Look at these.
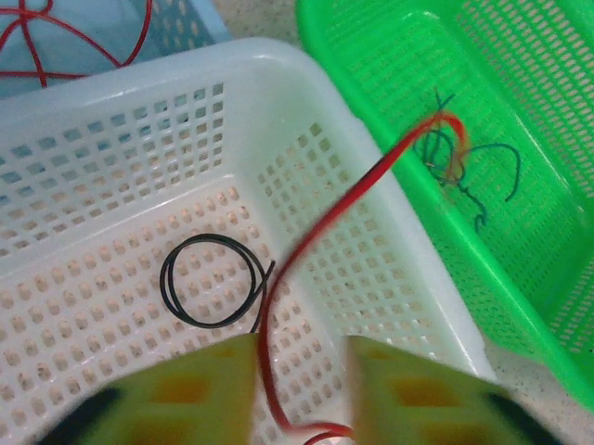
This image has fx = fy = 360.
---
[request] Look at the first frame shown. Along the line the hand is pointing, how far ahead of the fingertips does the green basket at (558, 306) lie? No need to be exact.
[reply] Something like 199 millimeters.
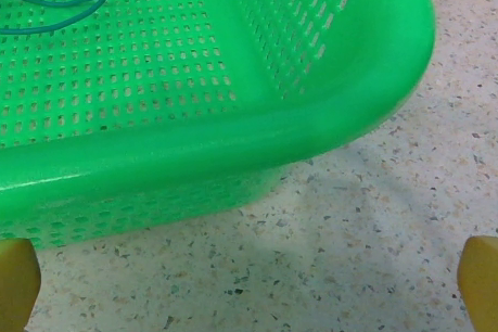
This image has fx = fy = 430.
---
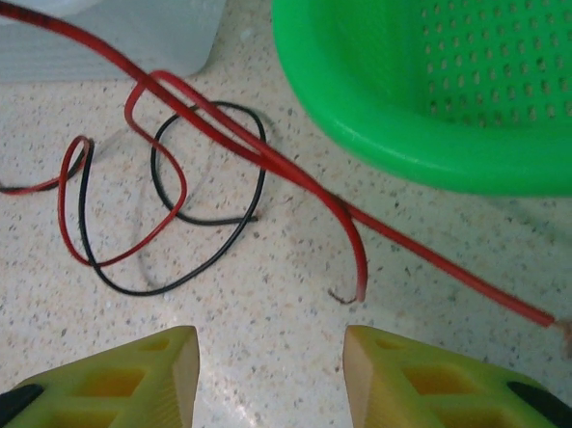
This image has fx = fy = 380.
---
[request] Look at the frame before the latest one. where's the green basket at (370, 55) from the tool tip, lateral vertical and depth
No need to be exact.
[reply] To get to the green basket at (370, 55): 34 millimeters to the right, 32 millimeters up and 42 millimeters forward.
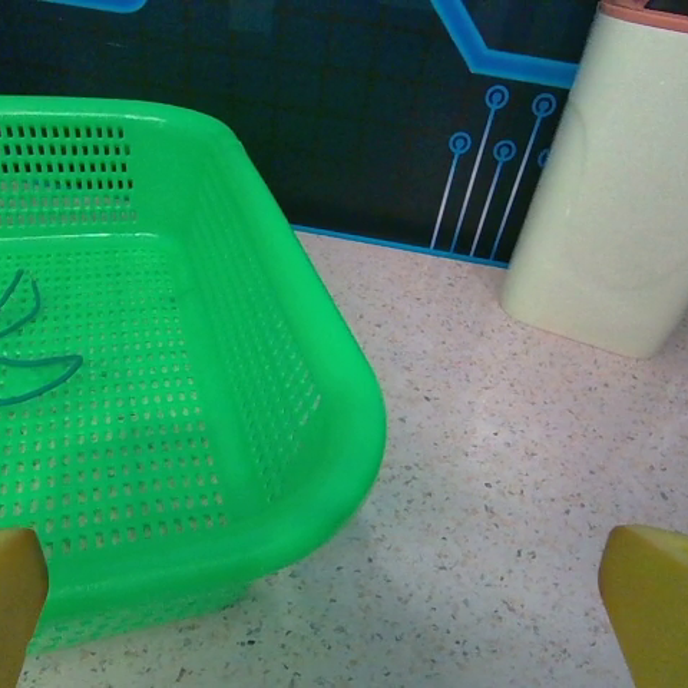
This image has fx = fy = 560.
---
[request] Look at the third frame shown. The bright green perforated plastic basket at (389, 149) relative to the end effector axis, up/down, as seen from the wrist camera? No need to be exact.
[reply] Jog 44 millimeters up.
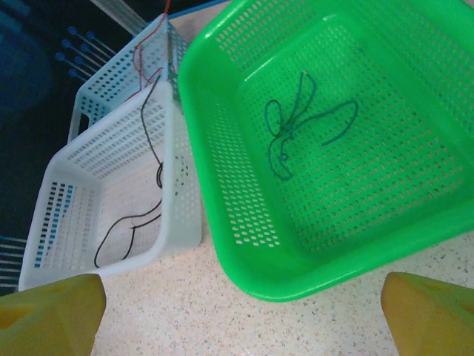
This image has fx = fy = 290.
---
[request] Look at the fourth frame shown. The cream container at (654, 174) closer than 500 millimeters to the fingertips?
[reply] Yes.
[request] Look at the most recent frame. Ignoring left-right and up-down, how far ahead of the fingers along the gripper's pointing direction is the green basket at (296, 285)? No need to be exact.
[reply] 92 millimeters from the fingertips.
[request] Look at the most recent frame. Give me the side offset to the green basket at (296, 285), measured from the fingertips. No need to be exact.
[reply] It comes to 42 millimeters to the right.
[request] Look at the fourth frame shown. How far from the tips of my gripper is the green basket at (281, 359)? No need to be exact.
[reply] roughly 149 millimeters
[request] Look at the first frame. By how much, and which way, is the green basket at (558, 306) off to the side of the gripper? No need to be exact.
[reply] Roughly 240 millimeters to the right.
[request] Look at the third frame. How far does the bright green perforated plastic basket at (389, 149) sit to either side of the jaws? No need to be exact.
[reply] 29 millimeters to the right, more or less.
